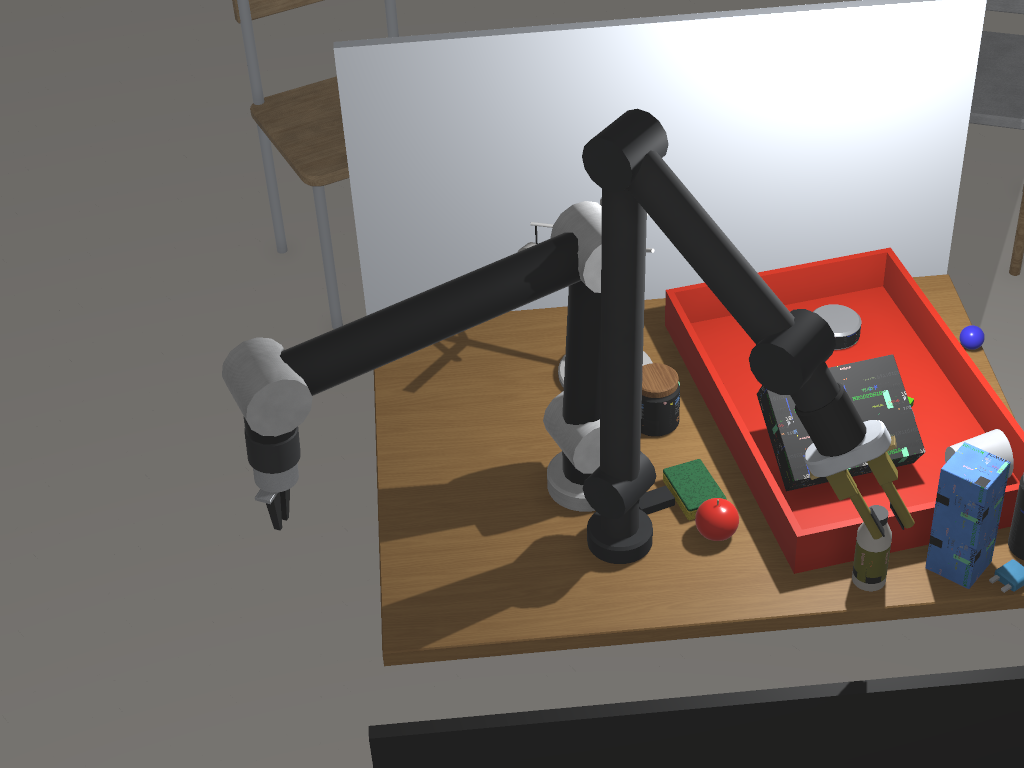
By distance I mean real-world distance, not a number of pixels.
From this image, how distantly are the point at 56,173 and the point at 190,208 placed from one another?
465mm

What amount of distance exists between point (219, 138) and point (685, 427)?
2.757 m

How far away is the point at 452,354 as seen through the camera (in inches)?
114.24

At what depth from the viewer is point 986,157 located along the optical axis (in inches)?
191.63

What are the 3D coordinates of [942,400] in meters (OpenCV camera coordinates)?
(0.682, 0.026, 2.755)

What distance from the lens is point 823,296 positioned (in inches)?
116.86

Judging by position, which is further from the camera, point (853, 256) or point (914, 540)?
point (853, 256)

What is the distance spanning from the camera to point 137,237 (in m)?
4.751

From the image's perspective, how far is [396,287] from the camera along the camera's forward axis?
2.983 metres

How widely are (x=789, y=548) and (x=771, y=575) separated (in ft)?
0.152

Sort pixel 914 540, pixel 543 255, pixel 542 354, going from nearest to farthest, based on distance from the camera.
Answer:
pixel 543 255 → pixel 914 540 → pixel 542 354

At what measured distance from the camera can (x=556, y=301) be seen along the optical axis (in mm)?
3030

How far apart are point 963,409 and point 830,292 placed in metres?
0.346

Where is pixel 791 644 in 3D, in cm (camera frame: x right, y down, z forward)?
(56.9, 53.1, 354.1)

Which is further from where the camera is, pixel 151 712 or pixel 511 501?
pixel 151 712

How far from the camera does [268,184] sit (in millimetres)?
4522

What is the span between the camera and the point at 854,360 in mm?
2839

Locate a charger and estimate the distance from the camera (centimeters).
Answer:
(1009, 576), 244.2 centimeters

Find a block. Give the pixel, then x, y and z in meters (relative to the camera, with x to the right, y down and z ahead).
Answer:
[656, 500], at (0.215, 0.174, 2.592)
